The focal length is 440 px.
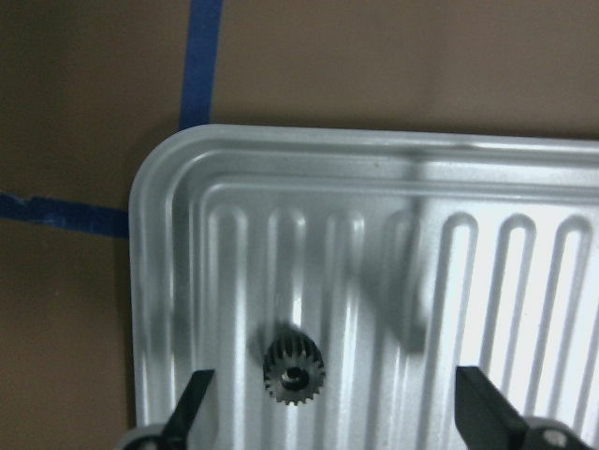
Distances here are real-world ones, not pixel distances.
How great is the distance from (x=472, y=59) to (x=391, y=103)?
0.099 feet

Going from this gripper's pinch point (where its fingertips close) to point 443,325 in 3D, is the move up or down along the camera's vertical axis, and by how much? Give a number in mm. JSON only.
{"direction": "up", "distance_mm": 20}

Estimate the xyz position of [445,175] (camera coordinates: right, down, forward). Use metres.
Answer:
(0.050, -0.017, 0.150)

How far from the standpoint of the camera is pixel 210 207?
0.150 m

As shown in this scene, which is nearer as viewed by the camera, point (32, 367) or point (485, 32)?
point (485, 32)

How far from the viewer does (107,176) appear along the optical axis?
0.150 m

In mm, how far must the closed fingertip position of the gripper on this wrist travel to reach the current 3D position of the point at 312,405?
17

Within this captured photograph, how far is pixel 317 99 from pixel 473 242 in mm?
75

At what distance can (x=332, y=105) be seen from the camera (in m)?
0.147

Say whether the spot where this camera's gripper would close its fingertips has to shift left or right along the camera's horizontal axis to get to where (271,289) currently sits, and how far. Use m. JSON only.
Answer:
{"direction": "left", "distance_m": 0.023}

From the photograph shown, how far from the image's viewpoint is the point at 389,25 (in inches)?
5.59

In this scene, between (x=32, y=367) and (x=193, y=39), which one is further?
(x=32, y=367)

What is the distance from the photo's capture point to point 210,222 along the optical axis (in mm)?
152

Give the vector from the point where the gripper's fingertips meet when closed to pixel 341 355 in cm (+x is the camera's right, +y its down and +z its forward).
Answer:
(0.3, -0.8, 0.5)

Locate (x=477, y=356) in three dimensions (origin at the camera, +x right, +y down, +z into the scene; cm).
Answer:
(6.7, 5.0, 16.6)

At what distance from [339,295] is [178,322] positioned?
2.35 inches

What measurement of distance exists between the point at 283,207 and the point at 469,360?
0.092m

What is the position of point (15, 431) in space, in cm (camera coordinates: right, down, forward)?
(-11.3, 8.2, 17.0)

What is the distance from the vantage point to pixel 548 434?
0.104m

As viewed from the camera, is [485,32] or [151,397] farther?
[151,397]

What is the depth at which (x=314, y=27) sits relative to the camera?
0.141 metres

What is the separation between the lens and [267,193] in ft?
0.493

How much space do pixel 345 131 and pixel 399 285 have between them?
0.193 feet

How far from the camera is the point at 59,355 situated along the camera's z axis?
16.4 centimetres

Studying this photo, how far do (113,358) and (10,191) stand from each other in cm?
7.0
